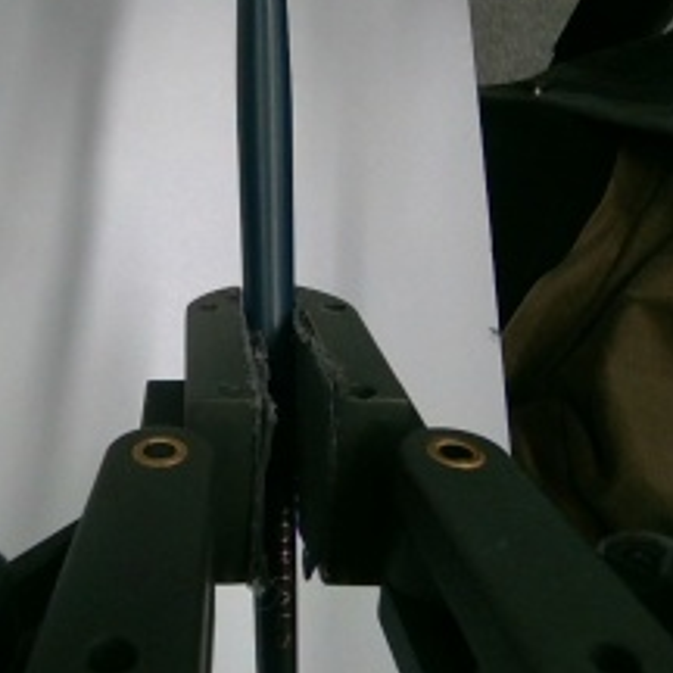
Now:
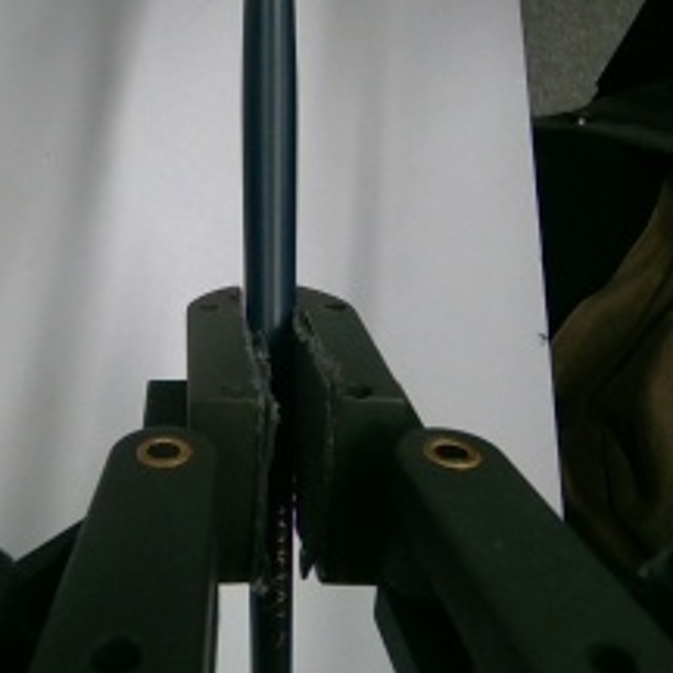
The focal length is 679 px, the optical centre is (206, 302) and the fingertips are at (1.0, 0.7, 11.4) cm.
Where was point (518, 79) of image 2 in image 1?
[466, 62]
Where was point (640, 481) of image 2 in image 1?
[599, 457]
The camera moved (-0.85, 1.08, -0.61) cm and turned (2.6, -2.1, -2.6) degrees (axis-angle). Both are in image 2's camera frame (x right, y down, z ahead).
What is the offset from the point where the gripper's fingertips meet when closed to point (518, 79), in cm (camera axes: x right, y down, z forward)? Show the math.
In image 1: (466, 62)
Lens distortion: small
Without the rotation = (466, 62) rotated by (-2.6, 2.1, 2.6) degrees = (501, 105)
Parallax in y = 105 − 79 = 26 px
Pixels from centre = 105 − 302 = -197 px
Depth = (focal length × move down − pixels from centre × move ahead) ÷ parallax = (679 × 1.08 − (-197) × (-0.61)) ÷ 26 = (733.32 − 120.17) ÷ 26 = 613.15 ÷ 26 = 23.6 cm
Right of the camera ≈ 11.0 cm
Down from the camera ≈ -7.8 cm
From the fingertips = (right, down, depth) − fingertips = (11.0, -7.8, 23.6) − (1.0, 0.7, 11.4) = (10.0, -8.5, 12.2) cm
Between the fingers? no
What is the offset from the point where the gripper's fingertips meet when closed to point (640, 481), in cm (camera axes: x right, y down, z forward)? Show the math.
In image 1: (599, 457)
Lens distortion: small
Without the rotation = (599, 457) rotated by (-2.6, 2.1, 2.6) degrees = (630, 513)
Parallax in y = 513 − 481 = 32 px
Pixels from centre = 513 − 302 = 211 px
Depth = (focal length × move down − pixels from centre × move ahead) ÷ parallax = (679 × 1.08 − 211 × (-0.61)) ÷ 32 = (733.32 − (-128.71)) ÷ 32 = 862.03 ÷ 32 = 26.9 cm
Right of the camera ≈ 17.4 cm
Down from the camera ≈ 7.2 cm
From the fingertips = (right, down, depth) − fingertips = (17.4, 7.2, 26.9) − (1.0, 0.7, 11.4) = (16.4, 6.5, 15.5) cm
Between the fingers? no
